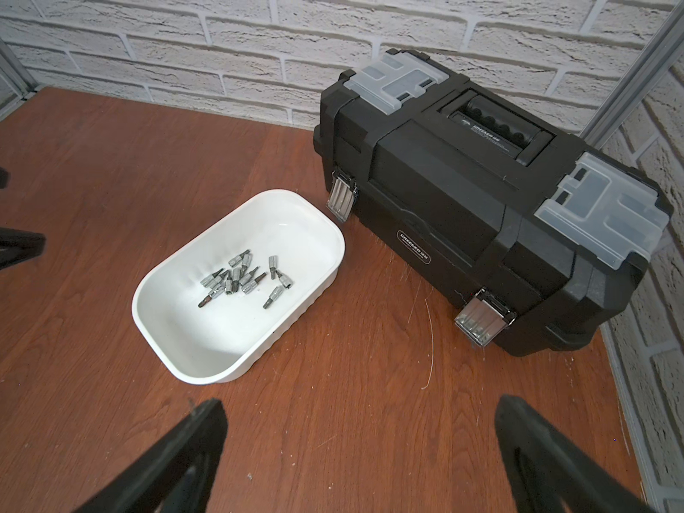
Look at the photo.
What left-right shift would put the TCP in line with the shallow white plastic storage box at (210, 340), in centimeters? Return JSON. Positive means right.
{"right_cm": -20.1}
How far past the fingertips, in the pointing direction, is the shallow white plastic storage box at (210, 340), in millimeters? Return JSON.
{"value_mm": 222}
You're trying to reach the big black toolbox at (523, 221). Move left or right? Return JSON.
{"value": "right"}
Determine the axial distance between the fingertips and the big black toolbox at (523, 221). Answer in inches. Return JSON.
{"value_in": 7.7}
